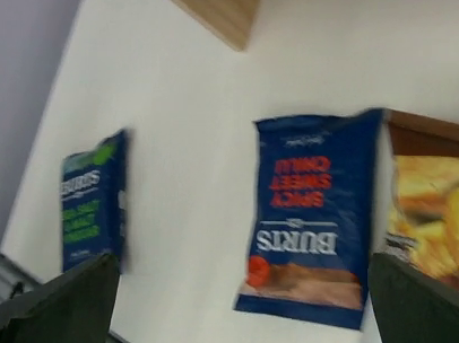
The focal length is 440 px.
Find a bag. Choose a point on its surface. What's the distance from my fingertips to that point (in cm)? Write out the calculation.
Where the fingertips would meet: pixel (241, 263), depth: about 14.9 cm
Bag: pixel (315, 175), depth: about 40.9 cm
Ahead = object depth - fingertip depth = 40.9 - 14.9 = 26.0 cm
Right of the fingertips: about 6.6 cm
Down from the fingertips: about -4.7 cm
Total distance = sqrt(ahead^2 + right^2 + down^2) = sqrt(26.0^2 + 6.6^2 + (-4.7)^2) = 27.2 cm
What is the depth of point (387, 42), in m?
0.421
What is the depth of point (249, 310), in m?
0.431
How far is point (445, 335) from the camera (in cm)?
9.3
